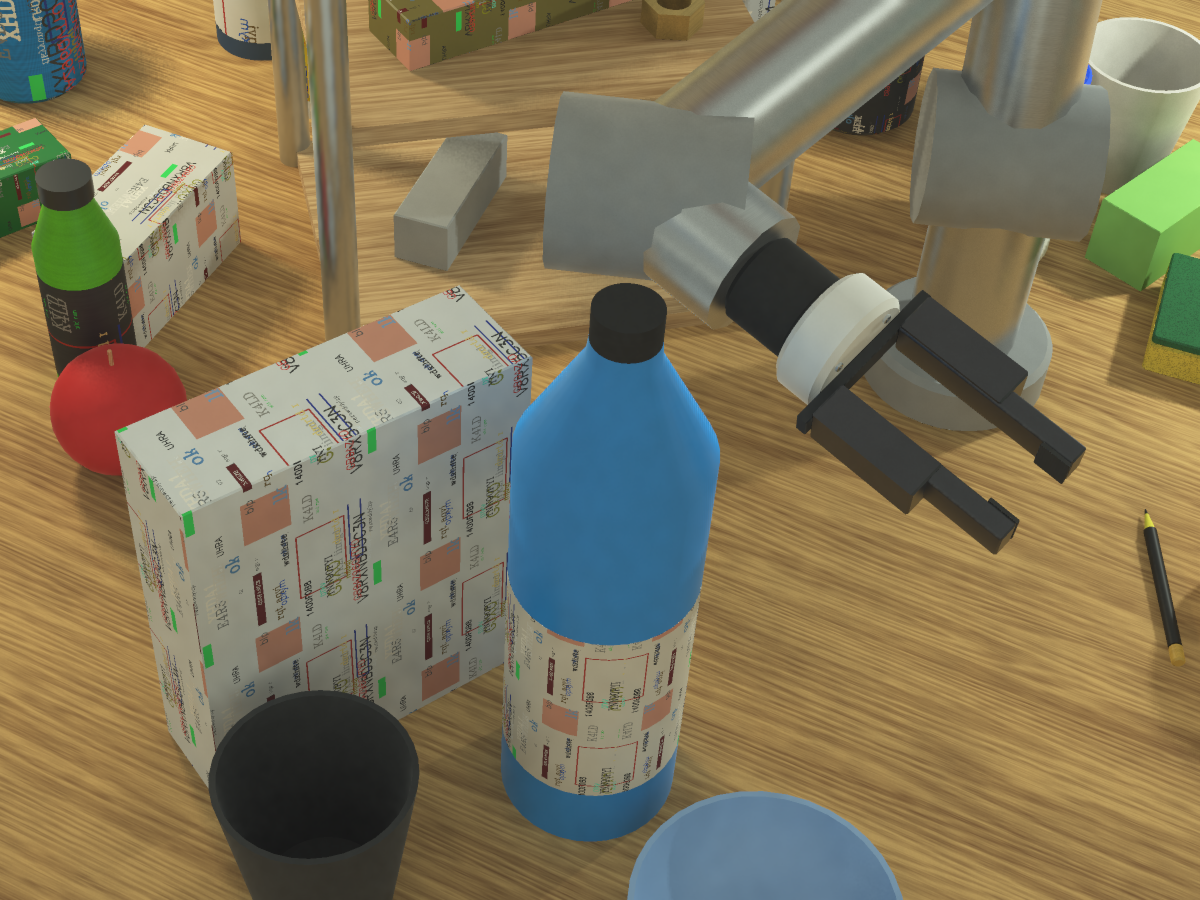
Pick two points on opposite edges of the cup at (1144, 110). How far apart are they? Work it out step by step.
Actual size ≈ 10.7 cm
Edge pixels: (1144, 19), (1144, 170)
Size in the image = 170 - 19 = 151 px
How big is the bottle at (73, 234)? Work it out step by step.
Actual size ≈ 11.2 cm
Edge pixels: (59, 159), (95, 346)
Size in the image = √((95 - 59)² + (346 - 159)²) = 190 px
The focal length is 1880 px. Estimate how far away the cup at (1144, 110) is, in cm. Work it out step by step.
Distance from the camera = focal length · actual size / size in the image = 1880 · 10.7 / 151 = 133.2 cm
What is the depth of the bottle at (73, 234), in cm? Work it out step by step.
Distance from the camera = focal length · actual size / size in the image = 1880 · 11.2 / 190 = 110.8 cm
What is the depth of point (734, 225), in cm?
88.3
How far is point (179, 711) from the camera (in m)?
0.916
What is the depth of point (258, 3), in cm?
134.0
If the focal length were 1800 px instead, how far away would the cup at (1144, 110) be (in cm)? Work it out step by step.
Distance from the camera = focal length · actual size / size in the image = 1800 · 10.7 / 151 = 127.5 cm
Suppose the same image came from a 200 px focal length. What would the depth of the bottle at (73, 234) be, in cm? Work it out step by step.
Distance from the camera = focal length · actual size / size in the image = 200 · 11.2 / 190 = 11.8 cm
